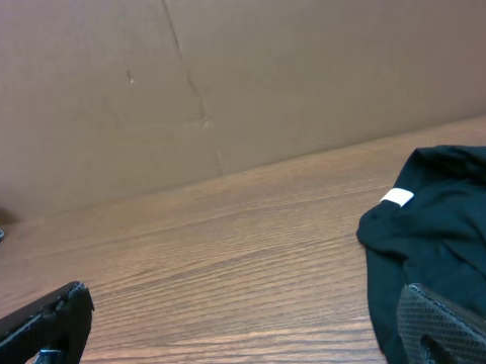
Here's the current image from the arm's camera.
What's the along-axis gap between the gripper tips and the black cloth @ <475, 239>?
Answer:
171 millimeters
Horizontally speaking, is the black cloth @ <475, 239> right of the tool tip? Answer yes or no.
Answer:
Yes
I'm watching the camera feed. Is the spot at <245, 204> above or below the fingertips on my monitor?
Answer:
Above
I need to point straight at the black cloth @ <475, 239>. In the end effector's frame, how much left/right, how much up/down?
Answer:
204 millimeters right and 96 millimeters down
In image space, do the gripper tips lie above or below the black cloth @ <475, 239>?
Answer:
Below
